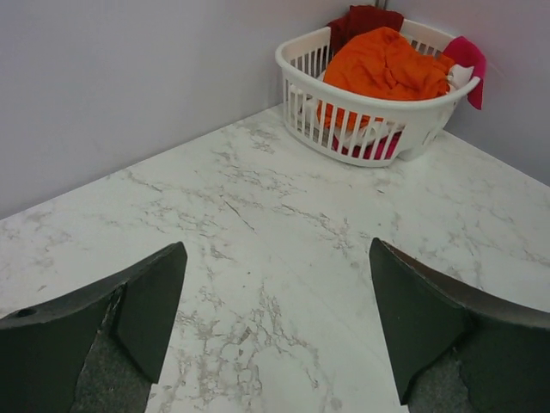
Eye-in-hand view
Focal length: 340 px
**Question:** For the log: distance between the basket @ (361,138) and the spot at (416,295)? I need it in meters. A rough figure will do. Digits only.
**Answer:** 0.53

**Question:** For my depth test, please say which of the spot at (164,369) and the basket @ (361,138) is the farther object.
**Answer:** basket @ (361,138)

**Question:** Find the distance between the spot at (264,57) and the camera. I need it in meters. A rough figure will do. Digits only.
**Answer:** 0.70

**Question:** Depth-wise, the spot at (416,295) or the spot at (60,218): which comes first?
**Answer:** spot at (416,295)

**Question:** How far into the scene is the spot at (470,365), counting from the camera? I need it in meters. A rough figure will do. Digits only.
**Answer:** 0.07

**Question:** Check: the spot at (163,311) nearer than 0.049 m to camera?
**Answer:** no

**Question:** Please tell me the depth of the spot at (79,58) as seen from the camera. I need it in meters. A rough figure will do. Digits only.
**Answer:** 0.48

